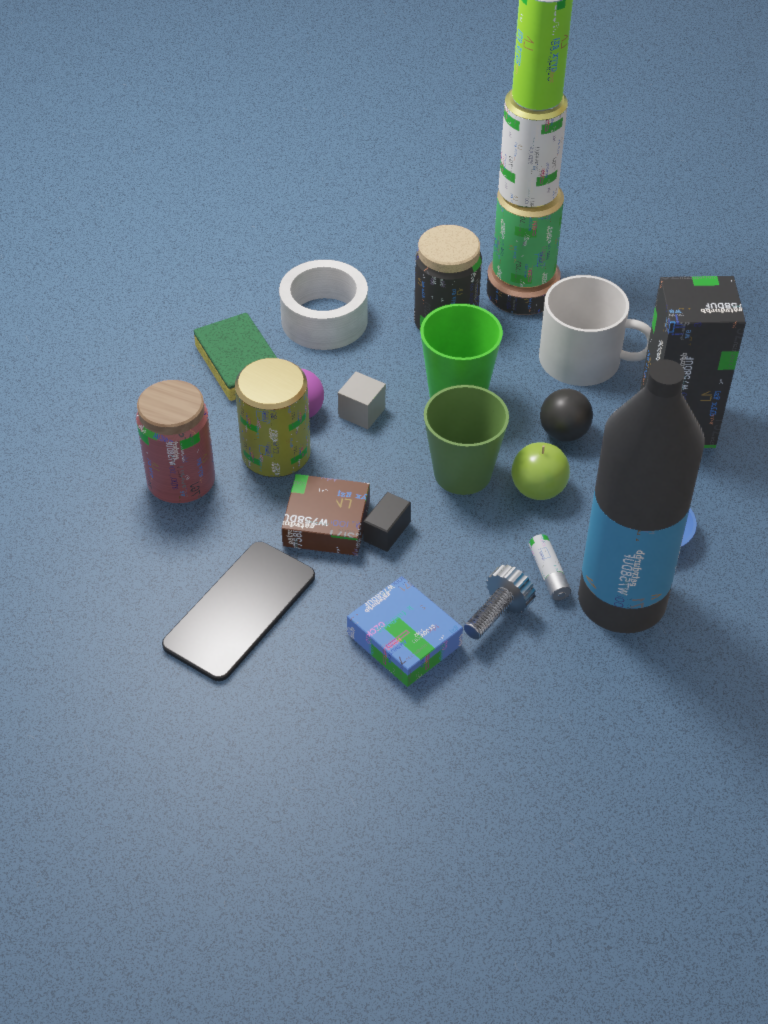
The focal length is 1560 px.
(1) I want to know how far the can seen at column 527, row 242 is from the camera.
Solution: 174 cm.
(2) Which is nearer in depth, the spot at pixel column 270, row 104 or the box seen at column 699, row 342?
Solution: The box seen at column 699, row 342.
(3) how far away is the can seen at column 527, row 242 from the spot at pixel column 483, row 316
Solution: 12 cm.
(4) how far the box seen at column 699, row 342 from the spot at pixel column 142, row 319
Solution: 65 cm.
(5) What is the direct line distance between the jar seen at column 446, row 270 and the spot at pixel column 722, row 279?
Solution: 30 cm.
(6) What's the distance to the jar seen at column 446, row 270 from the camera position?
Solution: 170 cm.
